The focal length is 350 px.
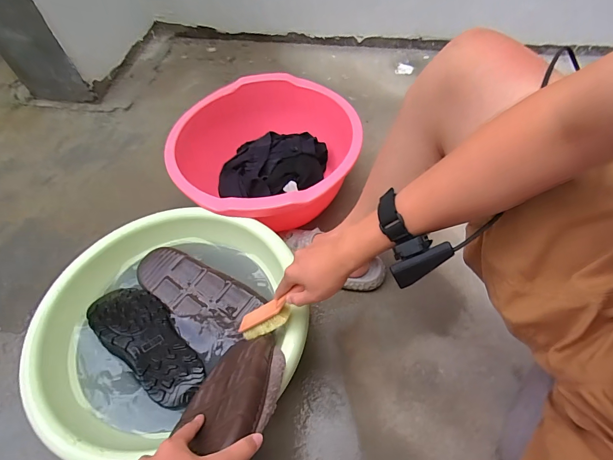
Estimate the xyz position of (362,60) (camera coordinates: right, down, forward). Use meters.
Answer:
(0.221, -0.648, 1.388)

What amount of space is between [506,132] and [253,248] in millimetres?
539

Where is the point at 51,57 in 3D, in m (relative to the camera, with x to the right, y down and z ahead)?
(-0.806, -0.541, 1.201)

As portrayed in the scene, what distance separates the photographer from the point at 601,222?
33.9 cm

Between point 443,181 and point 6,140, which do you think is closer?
point 443,181

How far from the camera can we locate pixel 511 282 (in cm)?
40.9

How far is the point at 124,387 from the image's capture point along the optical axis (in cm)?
60.8

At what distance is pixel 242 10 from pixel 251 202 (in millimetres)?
1031

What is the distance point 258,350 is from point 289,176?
1.638 ft

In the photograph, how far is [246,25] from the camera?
4.867 ft

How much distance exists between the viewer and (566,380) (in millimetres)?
352

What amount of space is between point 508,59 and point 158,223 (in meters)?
0.668

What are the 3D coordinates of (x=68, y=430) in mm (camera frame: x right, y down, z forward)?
(-351, 299, 515)

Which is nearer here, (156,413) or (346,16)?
(156,413)

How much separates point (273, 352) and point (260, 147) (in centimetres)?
60.3

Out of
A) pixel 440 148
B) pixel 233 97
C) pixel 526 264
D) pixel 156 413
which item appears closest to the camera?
pixel 526 264

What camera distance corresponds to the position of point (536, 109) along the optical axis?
282mm

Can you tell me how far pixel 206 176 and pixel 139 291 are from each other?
0.469m

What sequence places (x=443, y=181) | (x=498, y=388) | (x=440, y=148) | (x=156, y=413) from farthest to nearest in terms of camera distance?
1. (x=498, y=388)
2. (x=156, y=413)
3. (x=440, y=148)
4. (x=443, y=181)

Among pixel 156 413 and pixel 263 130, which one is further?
pixel 263 130

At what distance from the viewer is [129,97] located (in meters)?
1.336

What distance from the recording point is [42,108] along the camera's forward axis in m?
1.379

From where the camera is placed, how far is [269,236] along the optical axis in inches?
28.21
